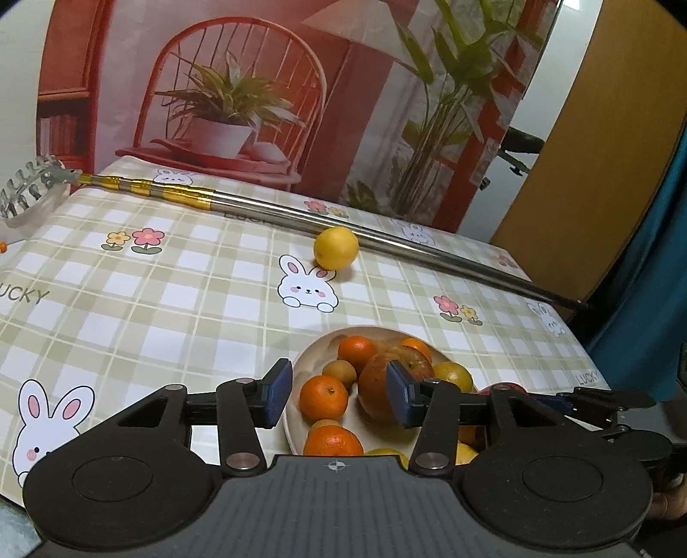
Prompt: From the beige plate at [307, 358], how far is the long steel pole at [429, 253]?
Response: Approx. 320 millimetres

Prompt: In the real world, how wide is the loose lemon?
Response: Approx. 59 millimetres

